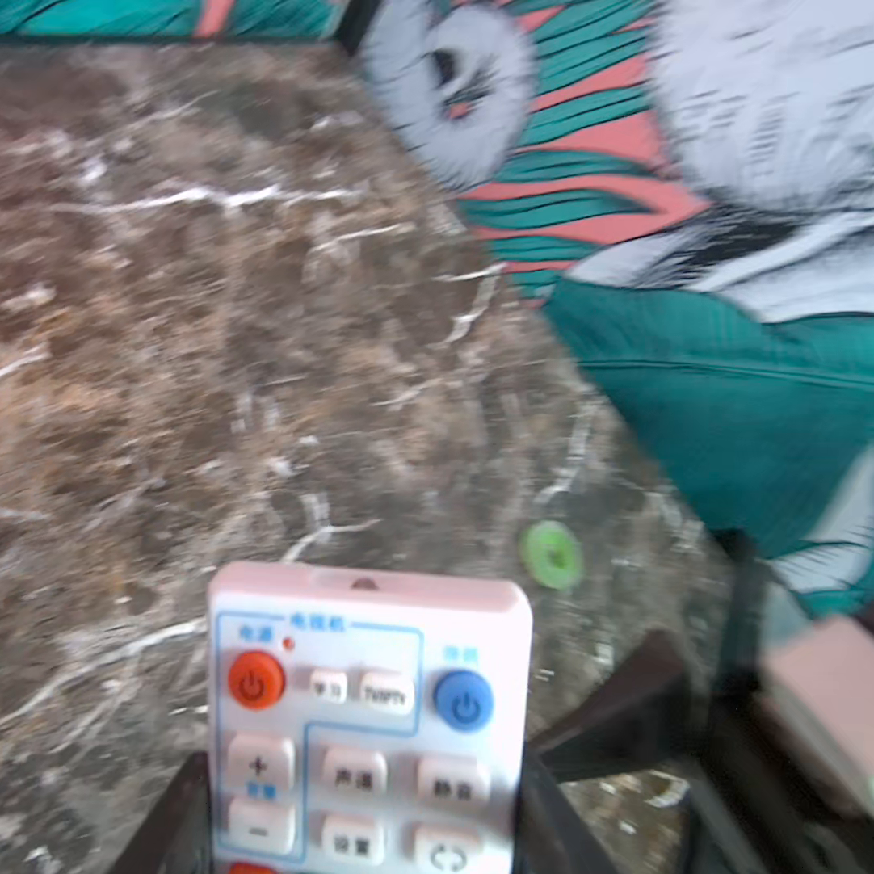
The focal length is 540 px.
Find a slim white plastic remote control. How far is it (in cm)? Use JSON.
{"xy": [370, 671], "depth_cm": 8.0}
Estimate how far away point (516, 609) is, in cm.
7.8
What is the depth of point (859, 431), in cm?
54.0
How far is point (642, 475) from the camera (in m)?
0.583
